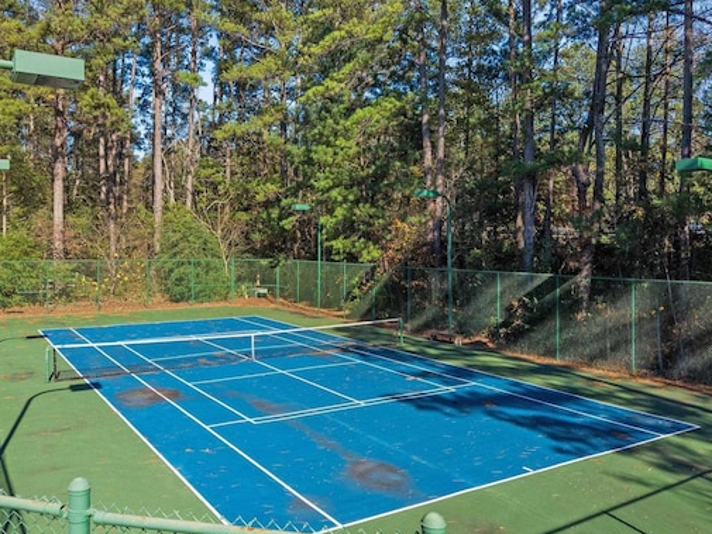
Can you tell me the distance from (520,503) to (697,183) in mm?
13756

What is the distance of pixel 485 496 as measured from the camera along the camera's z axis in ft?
26.3

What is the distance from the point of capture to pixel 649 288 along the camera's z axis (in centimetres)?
1645

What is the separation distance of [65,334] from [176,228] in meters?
10.6

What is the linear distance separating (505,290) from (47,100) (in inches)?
989

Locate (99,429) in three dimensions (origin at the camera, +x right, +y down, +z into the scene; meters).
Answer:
(-4.42, 2.79, 10.58)

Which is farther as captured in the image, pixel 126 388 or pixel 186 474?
pixel 126 388

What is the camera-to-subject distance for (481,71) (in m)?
30.1

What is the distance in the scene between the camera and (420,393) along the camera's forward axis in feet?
43.9

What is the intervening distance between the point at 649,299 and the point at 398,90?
63.1 ft

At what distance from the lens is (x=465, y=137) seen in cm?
3229

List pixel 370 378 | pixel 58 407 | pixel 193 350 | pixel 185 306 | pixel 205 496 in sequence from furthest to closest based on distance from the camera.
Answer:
pixel 185 306 → pixel 193 350 → pixel 370 378 → pixel 58 407 → pixel 205 496

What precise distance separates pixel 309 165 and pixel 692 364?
20.0m

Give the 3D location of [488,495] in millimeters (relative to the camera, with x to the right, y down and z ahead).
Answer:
(1688, 2916, 8072)

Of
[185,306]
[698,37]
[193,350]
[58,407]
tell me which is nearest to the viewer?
[58,407]

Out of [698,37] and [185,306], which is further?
[185,306]

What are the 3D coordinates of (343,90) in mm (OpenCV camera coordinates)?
(-624, -8514, 29689)

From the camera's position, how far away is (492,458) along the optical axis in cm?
948

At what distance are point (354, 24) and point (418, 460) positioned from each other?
80.1 feet

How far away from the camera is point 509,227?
92.7 feet

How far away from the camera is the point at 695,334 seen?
50.5 ft

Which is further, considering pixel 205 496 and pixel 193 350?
pixel 193 350

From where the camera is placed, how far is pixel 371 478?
8.56 metres
